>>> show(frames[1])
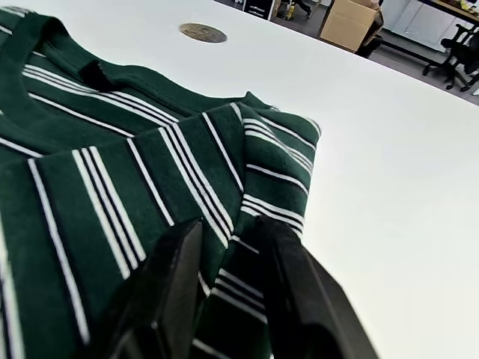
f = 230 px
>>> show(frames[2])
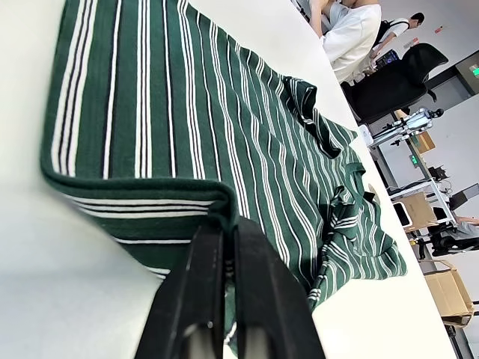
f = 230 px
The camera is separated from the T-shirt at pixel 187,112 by 16.6 centimeters.
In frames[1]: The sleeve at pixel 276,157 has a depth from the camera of 12.7 centimeters.
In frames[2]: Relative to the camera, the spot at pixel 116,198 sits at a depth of 9.5 centimeters.
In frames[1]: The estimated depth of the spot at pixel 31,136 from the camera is 13.1 centimeters.
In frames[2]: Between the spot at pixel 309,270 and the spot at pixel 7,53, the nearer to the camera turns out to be the spot at pixel 7,53.
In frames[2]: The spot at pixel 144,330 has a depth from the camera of 5.5 centimeters.
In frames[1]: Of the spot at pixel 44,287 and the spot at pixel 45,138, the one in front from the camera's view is the spot at pixel 44,287.
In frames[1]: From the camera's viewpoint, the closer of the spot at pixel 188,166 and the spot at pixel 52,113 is the spot at pixel 188,166.
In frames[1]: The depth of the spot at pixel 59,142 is 13.4 centimeters.
